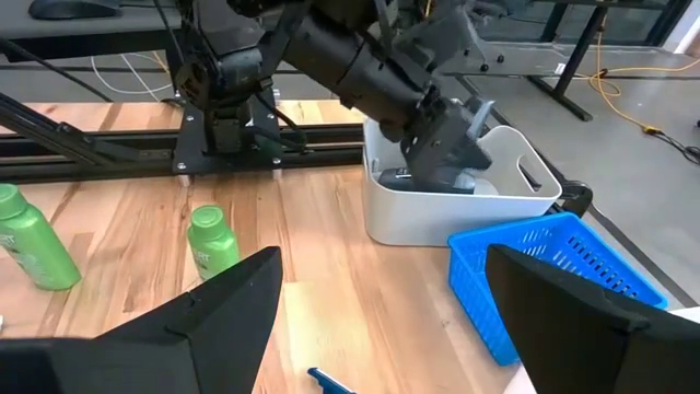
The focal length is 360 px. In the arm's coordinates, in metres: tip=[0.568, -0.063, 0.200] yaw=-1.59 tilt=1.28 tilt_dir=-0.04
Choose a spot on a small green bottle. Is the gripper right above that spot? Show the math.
Small green bottle: at (210, 234)
Where the gripper would land: below the picture
Offset right in the picture ≈ -0.107 m
Offset up in the picture ≈ 0.107 m
Picture right, in the arm's axes = (cos(yaw), sin(yaw)) = (cos(-1.59), sin(-1.59)) = (-0.019, -1.000)
Picture up, in the arm's axes = (-sin(yaw), cos(yaw)) = (1.000, -0.019)
Move = offset right × picture right + offset up × picture up = -0.107 × (-0.019, -1.000) + 0.107 × (1.000, -0.019) = (0.109, 0.105) m
New position = tip + move = (0.568, -0.063) + (0.109, 0.105) = (0.677, 0.042) m
Length of the move = √(0.109² + 0.105²) = 0.151 m
Lined up (within 0.02 m)? 0.151 ≥ 0.02, so no
